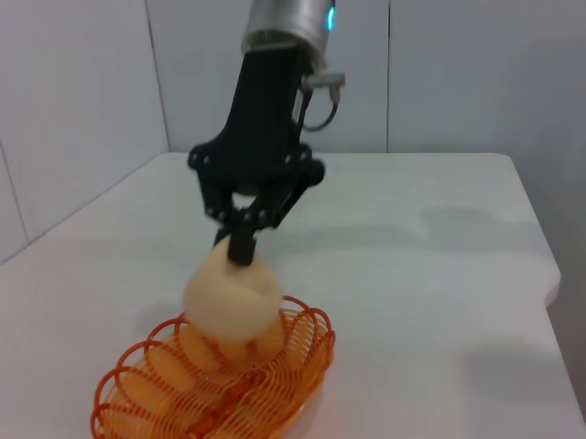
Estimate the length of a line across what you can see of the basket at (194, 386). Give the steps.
Actual size ≈ 13.5 cm
Edge pixels: (115, 367), (328, 367)
Apparent size = 328 - 115 = 213 px
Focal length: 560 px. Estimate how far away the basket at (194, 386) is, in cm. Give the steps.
Depth = focal length * actual size / apparent size = 560 * 13.5 / 213 = 35.5 cm
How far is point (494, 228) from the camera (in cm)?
64.2
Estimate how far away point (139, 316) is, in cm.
52.0
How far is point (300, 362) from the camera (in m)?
0.394
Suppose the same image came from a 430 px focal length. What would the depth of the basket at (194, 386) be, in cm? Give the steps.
Depth = focal length * actual size / apparent size = 430 * 13.5 / 213 = 27.3 cm
